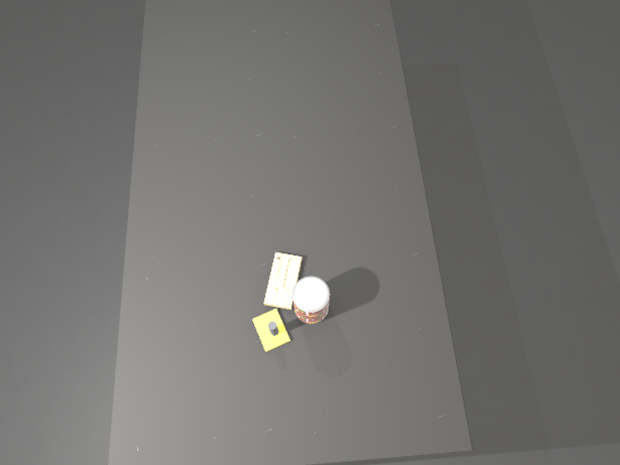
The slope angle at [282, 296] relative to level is 0 deg.
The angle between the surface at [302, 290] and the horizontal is 0 deg.
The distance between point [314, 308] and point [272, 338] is 14 cm.
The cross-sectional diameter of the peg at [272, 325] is 2 cm.
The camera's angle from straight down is 23 deg.
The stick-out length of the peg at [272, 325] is 6 cm.
